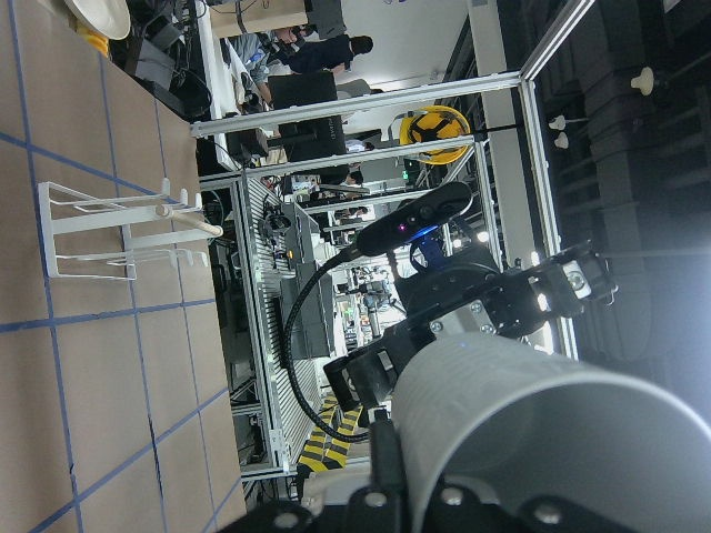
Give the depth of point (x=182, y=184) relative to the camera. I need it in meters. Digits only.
1.260

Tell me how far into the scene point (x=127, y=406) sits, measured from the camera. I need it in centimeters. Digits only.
85.1

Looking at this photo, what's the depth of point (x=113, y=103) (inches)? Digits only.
37.7

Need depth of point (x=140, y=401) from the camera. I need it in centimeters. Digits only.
89.7

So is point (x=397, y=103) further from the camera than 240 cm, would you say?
no

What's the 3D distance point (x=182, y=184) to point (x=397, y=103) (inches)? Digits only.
23.1

